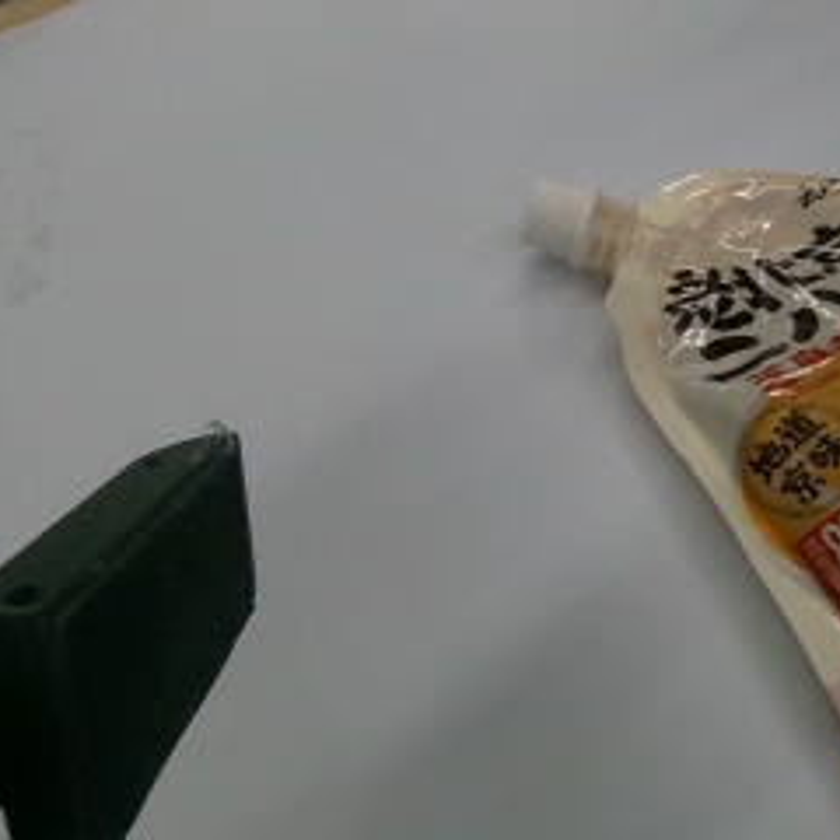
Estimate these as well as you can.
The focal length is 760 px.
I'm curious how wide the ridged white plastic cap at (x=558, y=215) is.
1.6cm

